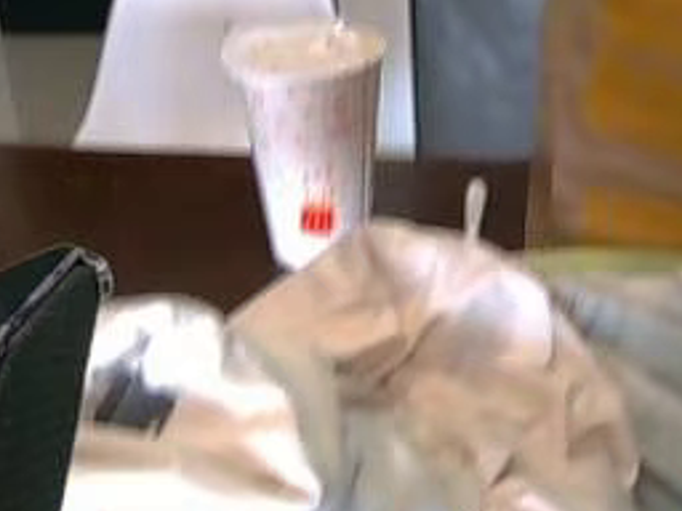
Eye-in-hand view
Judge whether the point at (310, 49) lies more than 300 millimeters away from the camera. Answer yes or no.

yes

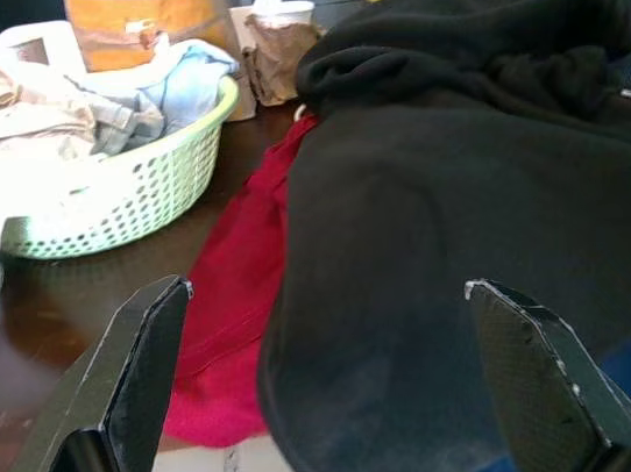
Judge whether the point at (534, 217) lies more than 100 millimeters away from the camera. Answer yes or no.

yes

